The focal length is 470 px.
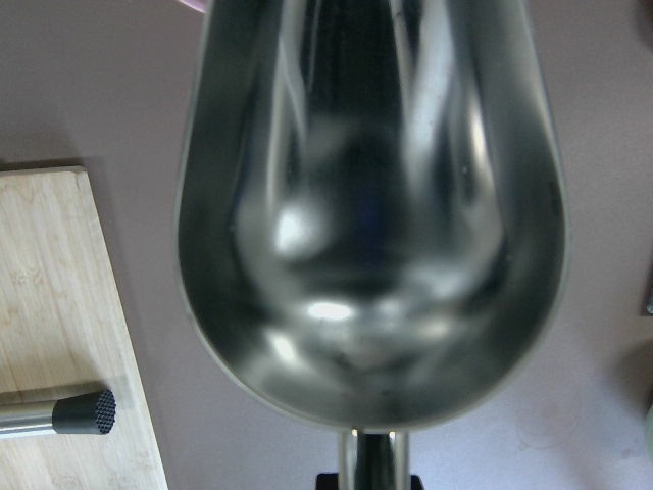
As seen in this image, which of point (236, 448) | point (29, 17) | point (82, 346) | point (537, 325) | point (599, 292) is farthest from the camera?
point (236, 448)

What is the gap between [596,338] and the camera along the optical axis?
399 mm

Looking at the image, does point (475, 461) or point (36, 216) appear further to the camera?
point (475, 461)

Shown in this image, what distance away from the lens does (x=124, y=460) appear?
0.389 m

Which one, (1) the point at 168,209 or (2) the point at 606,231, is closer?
(1) the point at 168,209

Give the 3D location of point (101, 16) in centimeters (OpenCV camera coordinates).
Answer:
(-13.8, -13.9, 28.8)

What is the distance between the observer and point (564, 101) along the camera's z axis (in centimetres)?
32.6

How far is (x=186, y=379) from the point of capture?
0.385m

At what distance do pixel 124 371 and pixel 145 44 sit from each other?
0.234 m

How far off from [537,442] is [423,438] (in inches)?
4.27

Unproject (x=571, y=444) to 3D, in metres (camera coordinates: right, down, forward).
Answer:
(0.228, 0.188, 0.440)

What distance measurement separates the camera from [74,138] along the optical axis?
0.312 meters

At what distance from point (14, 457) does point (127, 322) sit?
150 millimetres

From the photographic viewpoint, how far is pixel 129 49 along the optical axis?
295 millimetres

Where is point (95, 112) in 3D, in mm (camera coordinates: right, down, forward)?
(-151, -85, 307)

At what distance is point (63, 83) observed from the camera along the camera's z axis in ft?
0.983

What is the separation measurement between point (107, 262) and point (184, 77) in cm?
14.2

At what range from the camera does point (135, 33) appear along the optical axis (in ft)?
0.959

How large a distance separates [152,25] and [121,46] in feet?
0.078

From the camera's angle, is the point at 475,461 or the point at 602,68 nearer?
the point at 602,68

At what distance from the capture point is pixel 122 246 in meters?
0.341

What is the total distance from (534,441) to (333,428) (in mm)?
353

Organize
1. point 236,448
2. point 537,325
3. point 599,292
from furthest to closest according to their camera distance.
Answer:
point 236,448 > point 599,292 > point 537,325
